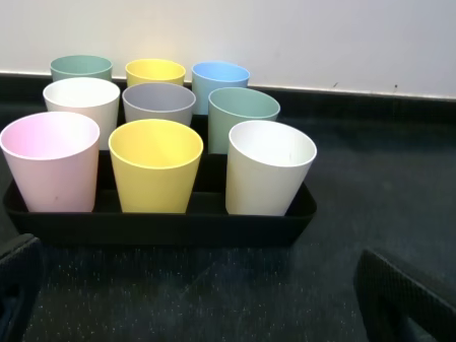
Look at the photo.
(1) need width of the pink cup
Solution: approx. 64 millimeters
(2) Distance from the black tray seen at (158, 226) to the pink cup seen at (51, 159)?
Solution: approx. 97 millimeters
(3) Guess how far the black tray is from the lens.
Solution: approx. 265 millimeters
